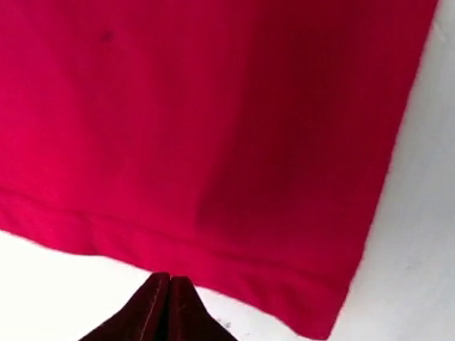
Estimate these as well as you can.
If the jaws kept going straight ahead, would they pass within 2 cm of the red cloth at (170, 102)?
no
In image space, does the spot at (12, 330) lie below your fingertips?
Yes.
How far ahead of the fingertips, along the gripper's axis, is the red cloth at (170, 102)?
Looks like 30 mm.
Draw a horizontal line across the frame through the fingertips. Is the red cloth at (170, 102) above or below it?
The red cloth at (170, 102) appears above the fingertips in the frame.
